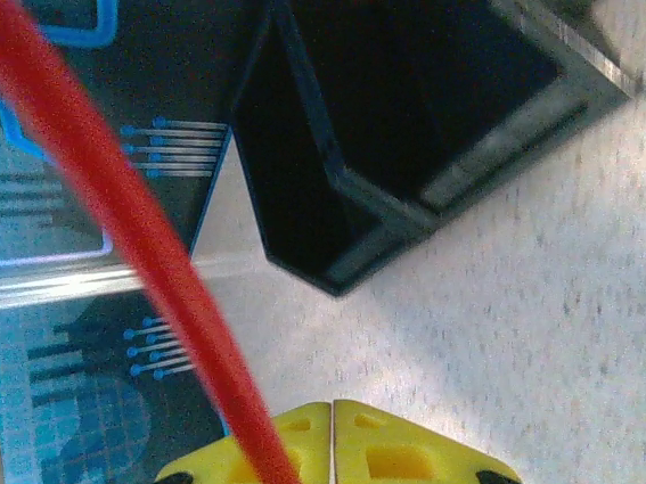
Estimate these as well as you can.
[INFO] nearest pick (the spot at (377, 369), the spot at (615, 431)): spot at (615, 431)
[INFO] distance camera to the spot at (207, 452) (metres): 0.068
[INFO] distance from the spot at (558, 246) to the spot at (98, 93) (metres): 0.529
